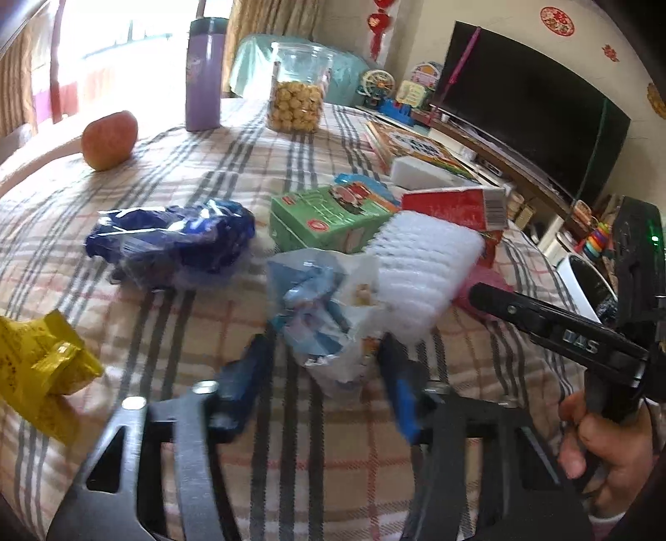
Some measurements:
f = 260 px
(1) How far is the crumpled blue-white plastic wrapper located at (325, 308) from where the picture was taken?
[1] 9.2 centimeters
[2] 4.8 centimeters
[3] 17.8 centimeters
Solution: 1
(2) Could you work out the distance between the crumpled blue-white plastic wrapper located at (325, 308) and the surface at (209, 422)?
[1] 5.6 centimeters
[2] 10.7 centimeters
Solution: 1
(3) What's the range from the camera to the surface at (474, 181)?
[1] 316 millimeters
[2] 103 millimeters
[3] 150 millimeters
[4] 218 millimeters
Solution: 1
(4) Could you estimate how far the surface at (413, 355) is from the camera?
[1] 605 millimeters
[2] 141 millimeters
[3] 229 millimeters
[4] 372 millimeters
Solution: 2
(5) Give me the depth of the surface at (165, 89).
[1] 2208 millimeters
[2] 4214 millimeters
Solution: 1
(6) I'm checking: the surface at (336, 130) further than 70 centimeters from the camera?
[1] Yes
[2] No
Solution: 2
